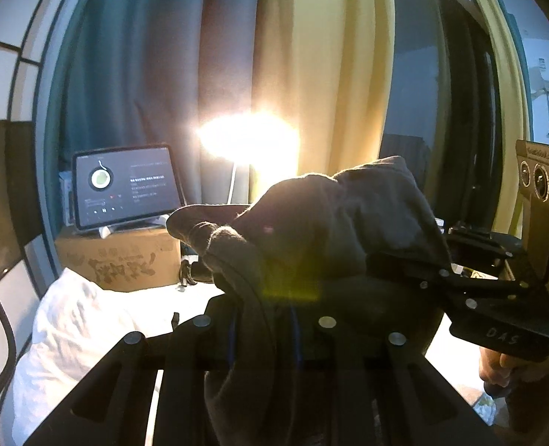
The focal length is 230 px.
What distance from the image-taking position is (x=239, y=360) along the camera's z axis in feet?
0.225

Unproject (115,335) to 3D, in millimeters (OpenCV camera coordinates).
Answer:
(-234, 169, 248)

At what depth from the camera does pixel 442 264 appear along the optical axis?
10.3cm

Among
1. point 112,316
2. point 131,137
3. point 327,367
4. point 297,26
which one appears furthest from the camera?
point 131,137

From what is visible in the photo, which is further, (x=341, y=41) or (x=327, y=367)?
(x=341, y=41)

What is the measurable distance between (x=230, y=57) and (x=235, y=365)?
51.8 centimetres

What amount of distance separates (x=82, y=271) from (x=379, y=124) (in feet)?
2.442

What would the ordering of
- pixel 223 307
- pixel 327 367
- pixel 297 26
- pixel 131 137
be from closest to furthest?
pixel 327 367 → pixel 223 307 → pixel 297 26 → pixel 131 137

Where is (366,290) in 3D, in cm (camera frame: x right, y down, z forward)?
(4.8, 3.5, 10.9)

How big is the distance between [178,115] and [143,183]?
168 mm

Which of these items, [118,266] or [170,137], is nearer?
[118,266]

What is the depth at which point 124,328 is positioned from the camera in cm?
27.3

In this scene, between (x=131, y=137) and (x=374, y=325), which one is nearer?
(x=374, y=325)

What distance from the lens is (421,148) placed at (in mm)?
1013

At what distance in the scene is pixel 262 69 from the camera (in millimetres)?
423

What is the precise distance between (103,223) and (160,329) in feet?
0.739

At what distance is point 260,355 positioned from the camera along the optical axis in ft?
0.232

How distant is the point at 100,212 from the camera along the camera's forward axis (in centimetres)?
34.5

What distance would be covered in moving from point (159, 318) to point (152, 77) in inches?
19.92

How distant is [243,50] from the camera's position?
0.383m

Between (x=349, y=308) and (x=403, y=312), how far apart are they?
0.033 meters

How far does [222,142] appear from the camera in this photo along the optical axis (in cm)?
41.8

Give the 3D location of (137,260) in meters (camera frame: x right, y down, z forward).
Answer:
(-0.268, 0.074, 0.387)
